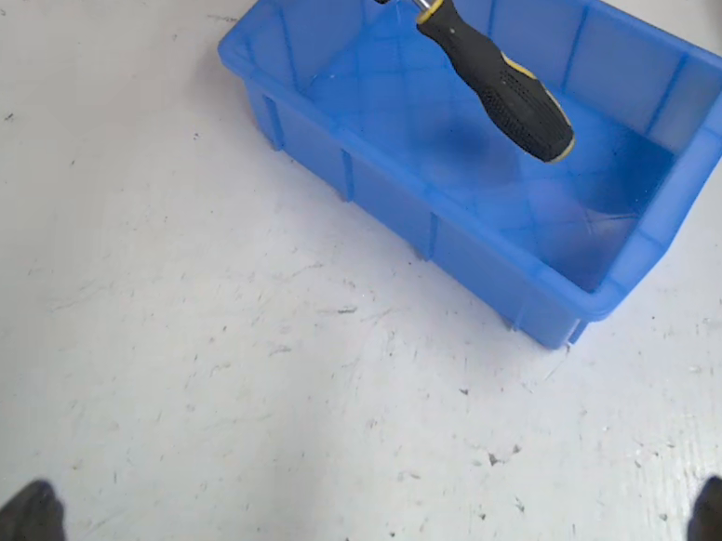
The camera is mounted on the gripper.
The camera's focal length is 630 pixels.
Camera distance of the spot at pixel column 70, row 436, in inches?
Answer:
10.5 in.
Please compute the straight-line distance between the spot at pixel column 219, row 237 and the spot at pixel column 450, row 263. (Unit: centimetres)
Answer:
10.9 cm.
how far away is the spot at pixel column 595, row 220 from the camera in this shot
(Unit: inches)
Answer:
11.4 in.
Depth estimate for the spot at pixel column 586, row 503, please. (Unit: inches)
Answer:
9.7 in.
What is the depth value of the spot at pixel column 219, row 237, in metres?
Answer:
0.299 m.
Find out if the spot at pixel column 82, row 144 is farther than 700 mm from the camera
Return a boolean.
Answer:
False
